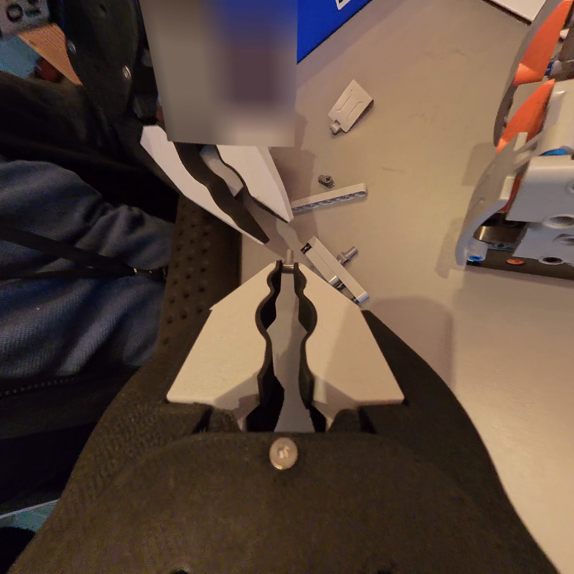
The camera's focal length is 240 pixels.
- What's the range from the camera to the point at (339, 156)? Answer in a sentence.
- From the viewpoint of this photo, the point at (339, 156) is 22.6 cm away.
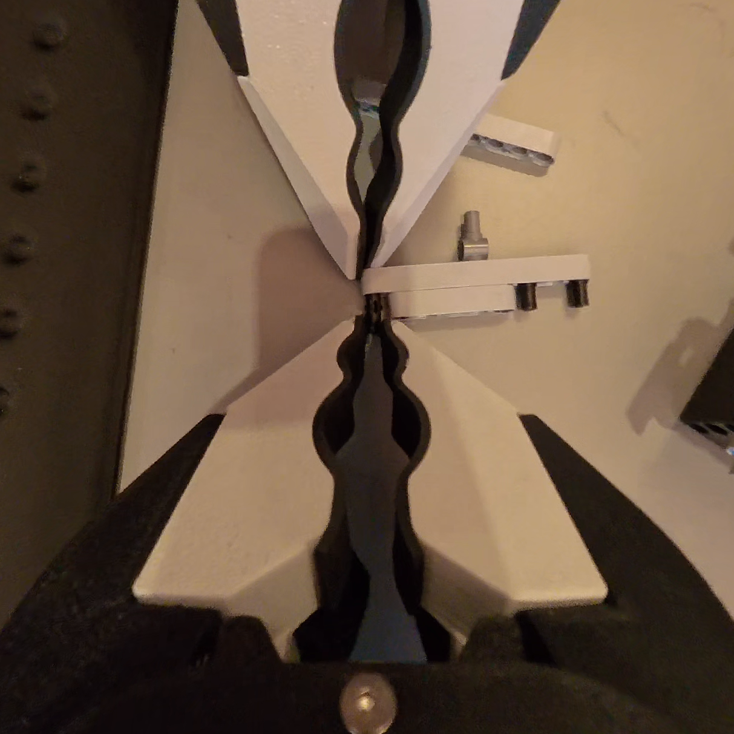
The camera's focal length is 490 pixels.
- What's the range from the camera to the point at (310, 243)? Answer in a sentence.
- From the viewpoint of this photo, the point at (310, 243) is 16.0 cm away.
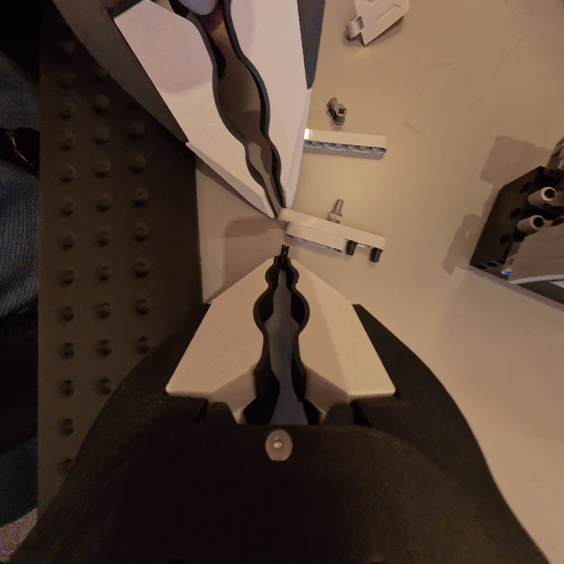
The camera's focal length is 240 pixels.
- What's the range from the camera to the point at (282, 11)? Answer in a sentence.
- From the viewpoint of this photo, the point at (282, 11) is 8.6 cm away.
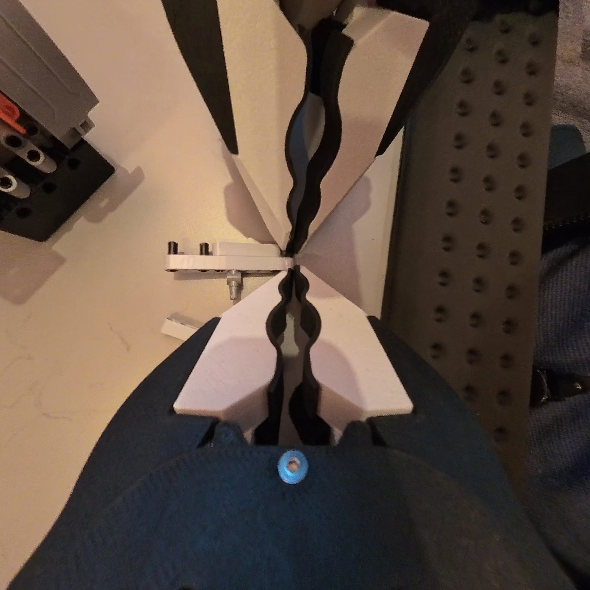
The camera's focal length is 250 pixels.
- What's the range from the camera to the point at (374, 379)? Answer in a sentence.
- From the viewpoint of this photo, the point at (374, 379) is 7.1 cm away.
